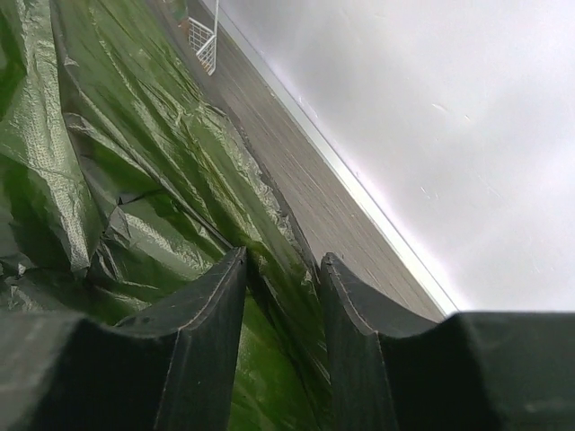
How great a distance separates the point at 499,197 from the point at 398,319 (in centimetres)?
40.3

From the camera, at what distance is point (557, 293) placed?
417 mm

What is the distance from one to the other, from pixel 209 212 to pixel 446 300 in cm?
53.4

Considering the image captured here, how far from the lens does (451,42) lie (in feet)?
1.168

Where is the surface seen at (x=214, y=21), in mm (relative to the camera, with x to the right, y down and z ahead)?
(-115, -298, 539)

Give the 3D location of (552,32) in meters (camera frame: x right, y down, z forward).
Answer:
(0.217, -0.150, 0.287)

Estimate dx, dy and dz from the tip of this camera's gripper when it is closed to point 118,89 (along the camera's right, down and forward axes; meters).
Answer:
(-0.077, -0.077, 0.014)

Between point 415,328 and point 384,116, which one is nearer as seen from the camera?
point 415,328

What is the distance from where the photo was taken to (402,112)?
0.457 metres

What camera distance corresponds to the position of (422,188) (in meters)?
0.502

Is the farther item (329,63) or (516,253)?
(329,63)

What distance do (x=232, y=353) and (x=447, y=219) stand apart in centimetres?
45.4

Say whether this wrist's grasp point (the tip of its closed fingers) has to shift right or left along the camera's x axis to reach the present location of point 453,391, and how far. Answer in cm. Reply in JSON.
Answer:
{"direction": "right", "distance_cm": 2.1}

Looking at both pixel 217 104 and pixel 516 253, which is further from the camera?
pixel 516 253

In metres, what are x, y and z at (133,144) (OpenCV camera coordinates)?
(-0.073, -0.034, 0.165)

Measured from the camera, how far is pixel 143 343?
0.046 metres

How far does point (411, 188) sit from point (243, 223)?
0.423 m

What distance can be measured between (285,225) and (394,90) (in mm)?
369

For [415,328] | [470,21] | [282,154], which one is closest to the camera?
[415,328]

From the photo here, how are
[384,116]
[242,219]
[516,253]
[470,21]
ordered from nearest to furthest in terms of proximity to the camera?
[242,219] < [470,21] < [516,253] < [384,116]

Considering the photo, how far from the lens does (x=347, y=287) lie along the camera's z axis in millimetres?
101

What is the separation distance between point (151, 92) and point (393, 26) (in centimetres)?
34.0

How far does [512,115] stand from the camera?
347 mm

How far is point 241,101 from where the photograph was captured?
0.599 metres

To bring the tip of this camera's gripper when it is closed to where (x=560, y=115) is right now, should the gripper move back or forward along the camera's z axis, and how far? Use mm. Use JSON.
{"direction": "forward", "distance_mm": 165}

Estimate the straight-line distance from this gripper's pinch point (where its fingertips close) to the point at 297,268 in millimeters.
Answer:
10

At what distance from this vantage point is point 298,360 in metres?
0.147
